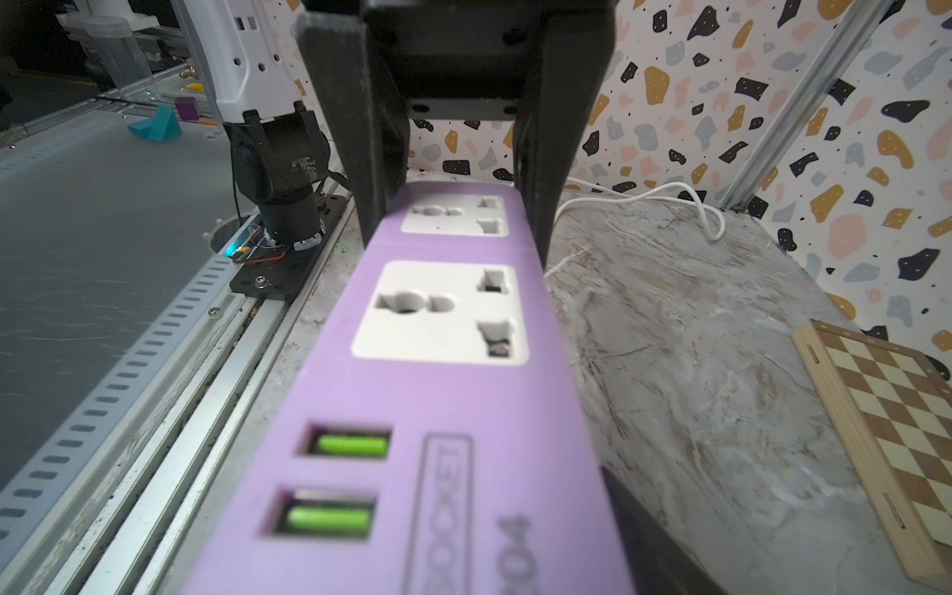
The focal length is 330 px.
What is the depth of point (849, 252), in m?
0.496
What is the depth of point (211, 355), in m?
0.314
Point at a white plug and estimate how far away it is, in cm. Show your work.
Location: (444, 311)
Opposite edges: (367, 309), (522, 316)
Size in pixels = √((522 − 367)² + (316 − 309)²) = 155 px
Physical size ≈ 3.0 cm
Distance from the camera = focal length × physical size / size in pixels = 330 × 3.0 / 155 = 6.4 cm
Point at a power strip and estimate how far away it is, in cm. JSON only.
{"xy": [421, 480], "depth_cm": 4.3}
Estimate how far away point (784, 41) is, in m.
0.529
